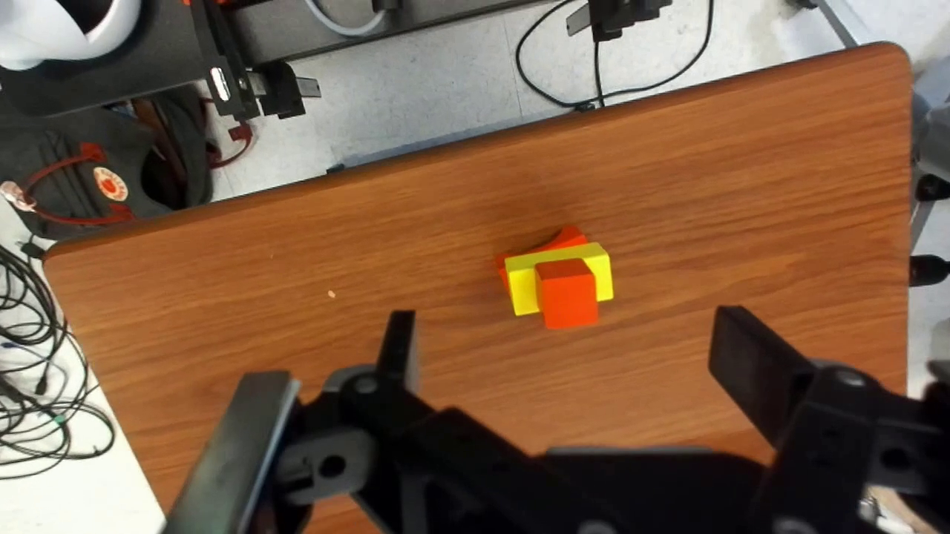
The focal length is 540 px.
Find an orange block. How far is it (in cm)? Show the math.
Location: (562, 277)
Edge pixels: (562, 261), (570, 326)
Size in pixels = √((570 - 562)² + (326 - 261)²) = 65 px
Real size ≈ 3.8 cm
Distance = focal length · real size / size in pixels = 540 · 3.8 / 65 = 31.6 cm
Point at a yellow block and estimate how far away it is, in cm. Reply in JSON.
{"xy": [519, 264], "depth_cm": 33.7}
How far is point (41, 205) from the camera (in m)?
0.966
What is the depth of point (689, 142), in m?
0.359
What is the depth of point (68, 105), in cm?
38.0
